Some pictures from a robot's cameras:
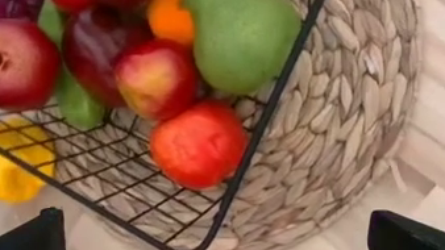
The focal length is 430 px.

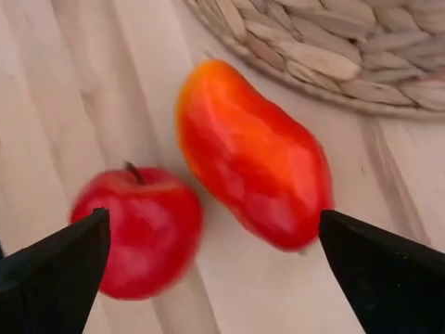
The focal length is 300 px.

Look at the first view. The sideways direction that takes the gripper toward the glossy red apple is left.
